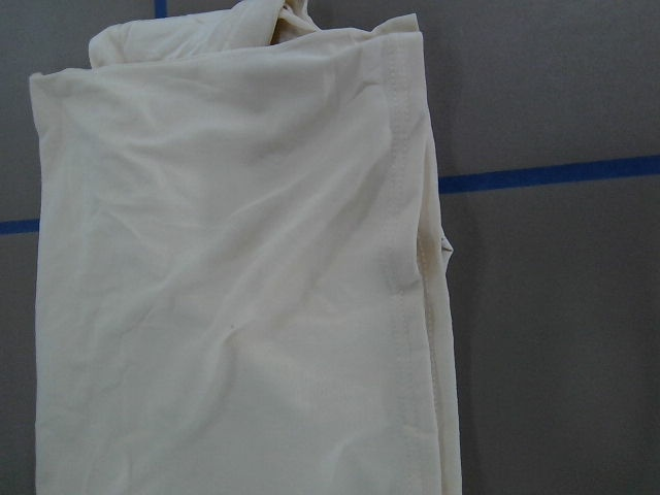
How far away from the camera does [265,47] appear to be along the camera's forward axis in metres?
0.301

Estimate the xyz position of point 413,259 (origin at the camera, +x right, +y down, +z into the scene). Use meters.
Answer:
(0.046, 0.008, 0.269)

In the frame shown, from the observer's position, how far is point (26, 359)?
0.372 m

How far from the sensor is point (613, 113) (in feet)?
0.833

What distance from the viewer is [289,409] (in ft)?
0.945

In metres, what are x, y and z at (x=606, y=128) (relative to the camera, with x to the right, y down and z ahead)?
(0.147, -0.063, 0.255)

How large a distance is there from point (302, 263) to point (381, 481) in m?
0.133

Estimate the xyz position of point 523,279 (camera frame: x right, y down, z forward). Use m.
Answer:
(0.107, 0.019, 0.266)

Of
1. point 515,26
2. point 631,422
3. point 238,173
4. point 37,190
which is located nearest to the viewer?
point 631,422

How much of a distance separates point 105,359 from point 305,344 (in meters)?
0.145

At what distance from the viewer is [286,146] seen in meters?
0.301

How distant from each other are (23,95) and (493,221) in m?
0.372

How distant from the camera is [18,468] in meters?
0.369

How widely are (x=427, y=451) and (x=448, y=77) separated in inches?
8.42

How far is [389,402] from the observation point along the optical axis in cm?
27.2

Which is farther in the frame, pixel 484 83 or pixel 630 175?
pixel 484 83

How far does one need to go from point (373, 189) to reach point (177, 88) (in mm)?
150

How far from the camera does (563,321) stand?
260 mm

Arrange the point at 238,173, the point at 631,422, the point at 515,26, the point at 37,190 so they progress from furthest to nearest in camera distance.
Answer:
the point at 37,190 → the point at 238,173 → the point at 515,26 → the point at 631,422

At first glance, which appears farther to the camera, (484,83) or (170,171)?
(170,171)

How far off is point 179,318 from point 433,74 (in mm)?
221

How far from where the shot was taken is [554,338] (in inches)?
10.27

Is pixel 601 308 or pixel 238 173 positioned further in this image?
pixel 238 173
